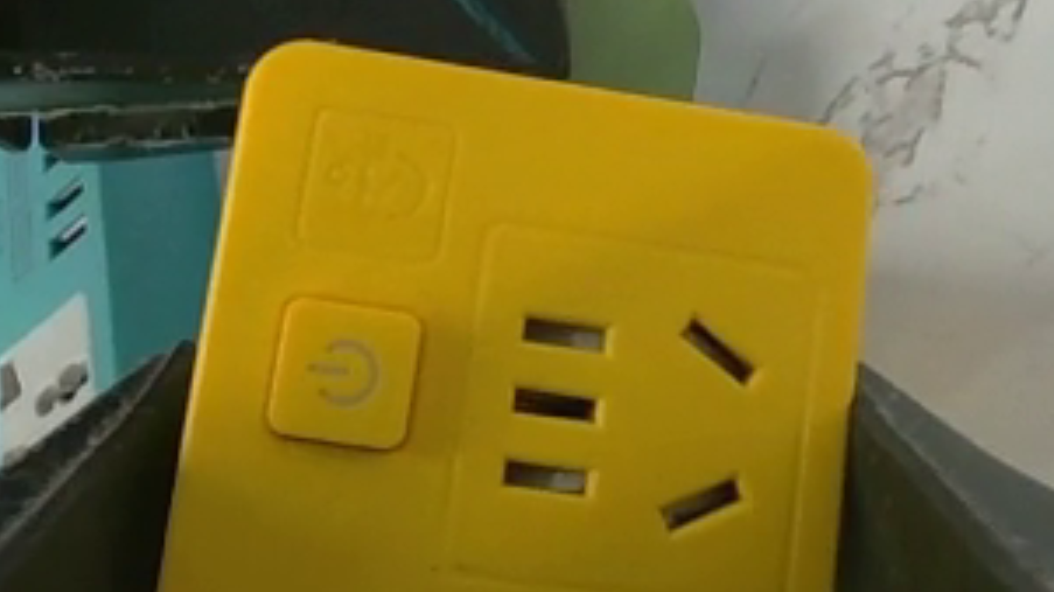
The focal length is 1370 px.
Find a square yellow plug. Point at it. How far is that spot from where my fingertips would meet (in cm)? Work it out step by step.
Where the fingertips would meet: pixel (505, 387), depth ~ 14.9 cm
Square yellow plug: pixel (509, 499), depth ~ 11.8 cm
Forward = object depth - fingertip depth = 11.8 - 14.9 = -3.1 cm
Right of the fingertips ~ 0.1 cm
Down from the fingertips ~ 0.5 cm
Total distance = sqrt(forward**2 + right**2 + down**2) = sqrt((-3.1)**2 + 0.1**2 + 0.5**2) = 3.1 cm
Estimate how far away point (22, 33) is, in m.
0.17
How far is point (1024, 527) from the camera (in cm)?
9.5
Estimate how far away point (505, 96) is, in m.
0.12
